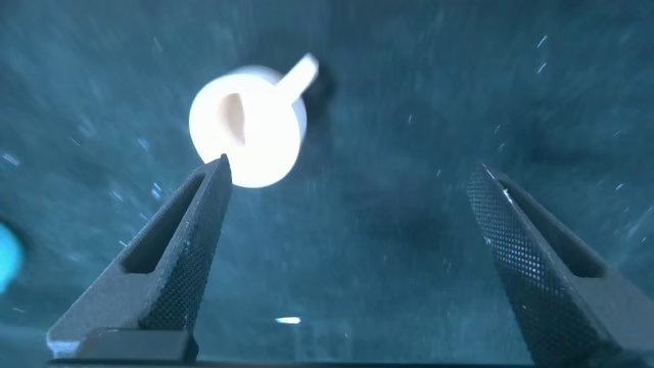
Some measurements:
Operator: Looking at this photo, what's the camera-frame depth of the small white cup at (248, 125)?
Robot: approx. 19.7 centimetres
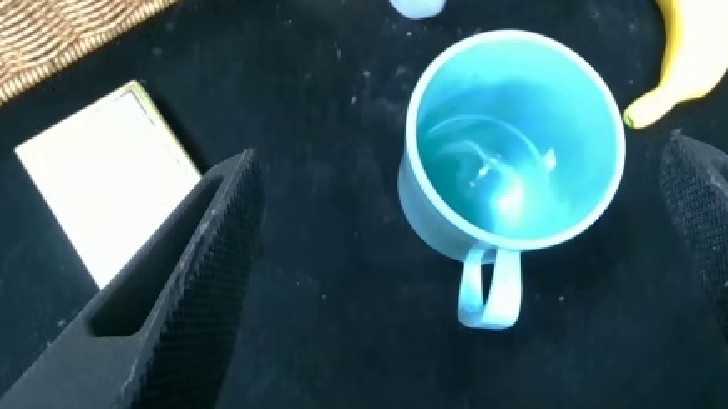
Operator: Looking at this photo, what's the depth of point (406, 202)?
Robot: approx. 24.8 centimetres
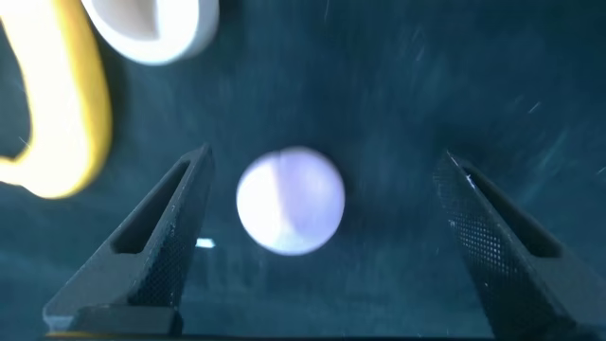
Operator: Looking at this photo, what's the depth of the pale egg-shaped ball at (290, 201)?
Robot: approx. 17.5 centimetres
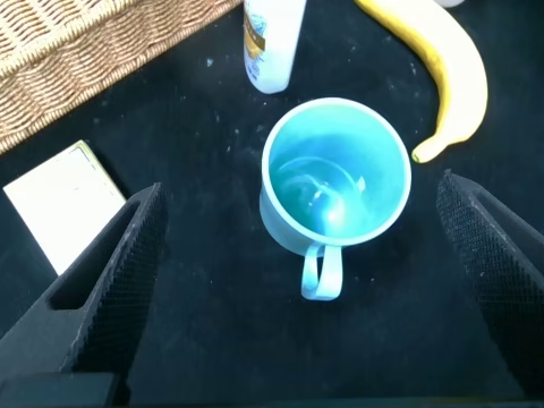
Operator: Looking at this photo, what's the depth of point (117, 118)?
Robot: approx. 28.5 centimetres
